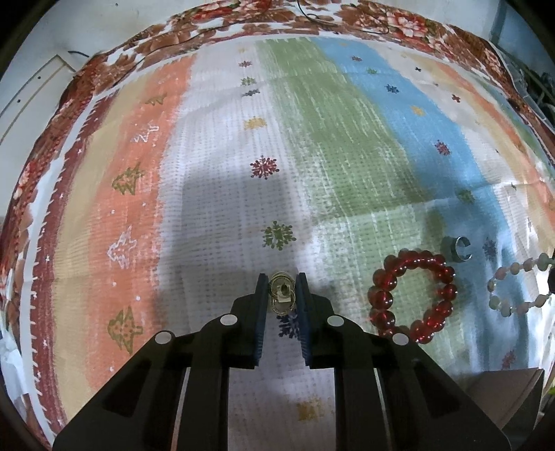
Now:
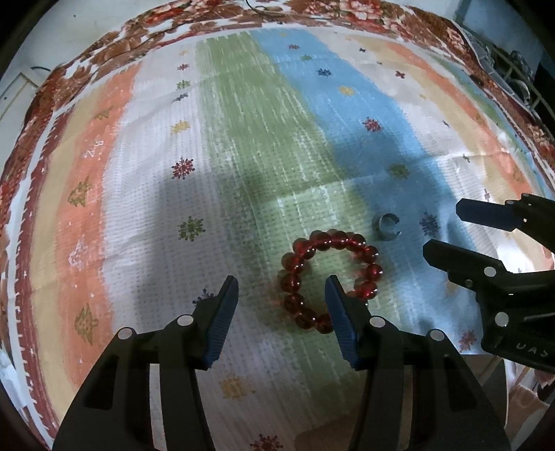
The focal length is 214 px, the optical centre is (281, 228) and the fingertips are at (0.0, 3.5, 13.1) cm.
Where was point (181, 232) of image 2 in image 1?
[266, 238]
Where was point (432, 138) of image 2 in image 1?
[488, 165]
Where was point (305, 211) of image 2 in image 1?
[395, 228]
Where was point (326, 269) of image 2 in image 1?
[411, 287]
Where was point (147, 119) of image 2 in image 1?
[213, 110]
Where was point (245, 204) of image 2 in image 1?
[339, 214]
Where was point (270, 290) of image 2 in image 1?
[362, 307]
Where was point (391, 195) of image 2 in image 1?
[463, 219]
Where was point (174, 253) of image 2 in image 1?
[256, 261]
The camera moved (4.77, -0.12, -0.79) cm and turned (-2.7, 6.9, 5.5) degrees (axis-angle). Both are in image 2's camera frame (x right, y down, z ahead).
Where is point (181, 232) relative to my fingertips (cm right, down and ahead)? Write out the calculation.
Same point in image 1: (266, 238)
Lens distortion: too large to triangulate
Depth by eye ≈ 14.7 cm
Right of the camera ≈ -7.4 cm
Down from the camera ≈ 0.3 cm
From the fingertips = (right, down, depth) − fingertips = (-7.4, 0.3, 14.7) − (0.0, 3.5, 13.1) = (-7.4, -3.2, 1.6) cm
If I closed now, would that point be between the fingertips? no
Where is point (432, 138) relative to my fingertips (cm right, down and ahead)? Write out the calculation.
Same point in image 1: (488, 165)
Lens distortion: too large to triangulate
Depth by eye ≈ 19.4 cm
Right of the camera ≈ 18.4 cm
Down from the camera ≈ -11.0 cm
From the fingertips = (right, down, depth) − fingertips = (18.4, -11.0, 19.4) − (0.0, 3.5, 13.1) = (18.4, -14.5, 6.3) cm
If I closed now, would that point be between the fingertips? no
